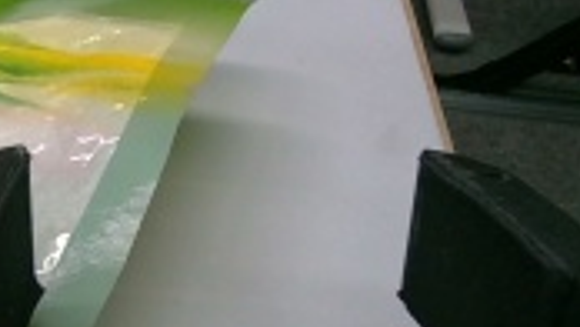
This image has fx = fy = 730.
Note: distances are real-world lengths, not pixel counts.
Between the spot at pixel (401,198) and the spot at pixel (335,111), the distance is 0.04 m.
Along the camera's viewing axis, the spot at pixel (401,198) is 0.18 m out.
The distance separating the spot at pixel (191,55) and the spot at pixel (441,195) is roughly 0.07 m.
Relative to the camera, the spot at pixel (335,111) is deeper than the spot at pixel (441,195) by 0.11 m.
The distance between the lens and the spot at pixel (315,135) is 0.20 m.
